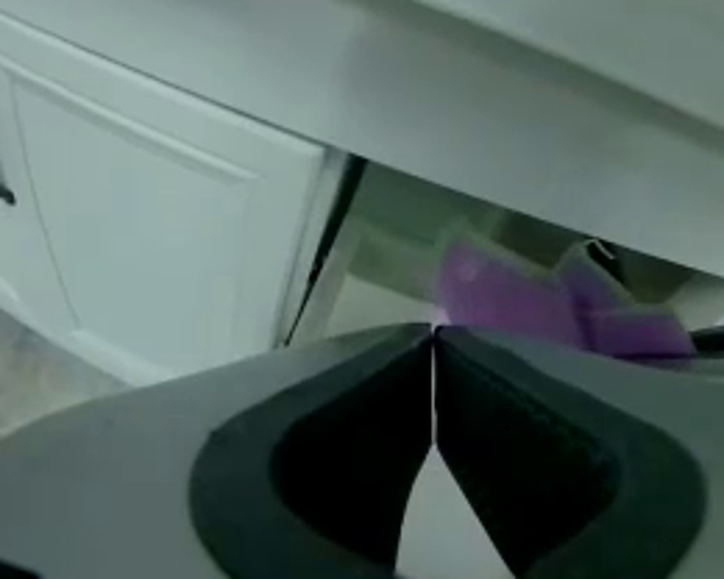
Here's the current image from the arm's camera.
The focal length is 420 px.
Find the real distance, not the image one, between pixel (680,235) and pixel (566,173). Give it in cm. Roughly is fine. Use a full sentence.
Measured in 3D, the distance from pixel (680,235) to pixel (566,173) is 8 centimetres.
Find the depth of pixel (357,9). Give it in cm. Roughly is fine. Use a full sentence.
Pixel (357,9) has a depth from the camera of 14 centimetres.
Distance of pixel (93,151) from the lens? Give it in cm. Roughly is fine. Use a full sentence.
In camera coordinates, pixel (93,151) has a depth of 25 centimetres.
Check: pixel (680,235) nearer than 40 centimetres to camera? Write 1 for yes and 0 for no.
1
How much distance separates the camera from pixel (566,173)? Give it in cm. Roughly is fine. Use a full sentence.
The camera is separated from pixel (566,173) by 18 centimetres.
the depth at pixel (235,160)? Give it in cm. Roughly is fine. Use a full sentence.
The range from the camera to pixel (235,160) is 22 centimetres.
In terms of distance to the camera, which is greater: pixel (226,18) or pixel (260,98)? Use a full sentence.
Comparing pixel (260,98) and pixel (226,18), the more distant object is pixel (260,98).
